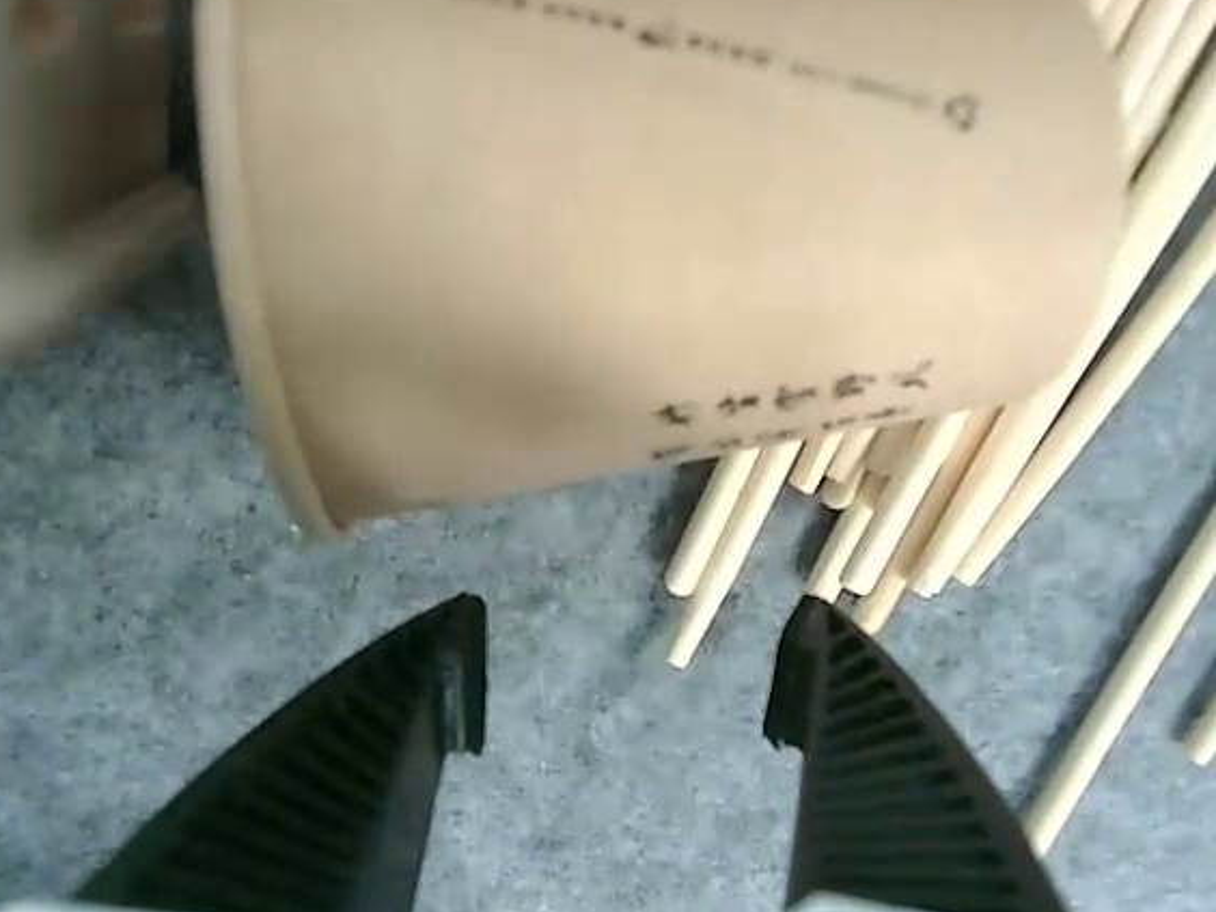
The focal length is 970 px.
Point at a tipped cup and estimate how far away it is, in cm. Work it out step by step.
Location: (675, 214)
Opposite edges: (212, 233), (1120, 233)
Size in pixels = 1120 - 212 = 908 px
True size ≈ 9.2 cm
Depth = focal length * true size / size in pixels = 970 * 9.2 / 908 = 9.8 cm
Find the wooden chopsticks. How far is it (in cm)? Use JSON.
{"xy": [872, 516], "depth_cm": 16.7}
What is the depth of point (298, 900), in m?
0.082
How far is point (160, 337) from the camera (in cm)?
16.3
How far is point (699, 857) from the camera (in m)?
0.190
